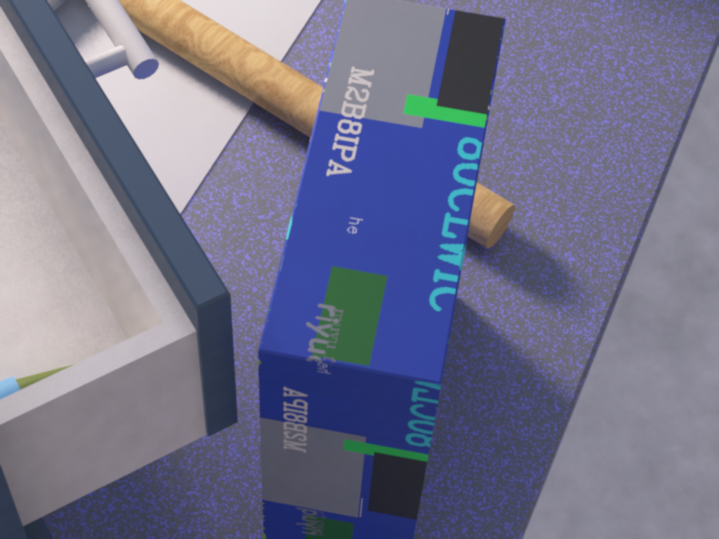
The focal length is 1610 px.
1. Quick one: how much further out is pixel [717, 54] than pixel [517, 234] (centimetres)? Digits only.
128.2
2. Would you say pixel [354, 515] or pixel [409, 302] is farther from the camera?
pixel [354, 515]
3. Between pixel [284, 75] and pixel [600, 522], which is further from where the shot was taken?
pixel [600, 522]
4. Depth reading at pixel [8, 217] (centimetres)? Digits only.
63.0
5. How far is it from pixel [354, 515] over to pixel [284, 75] (centimetres)? Digits only.
26.9
6. What is the true 3D distance from pixel [717, 54] to pixel [409, 302] (centimetres)? Digits only.
163.1
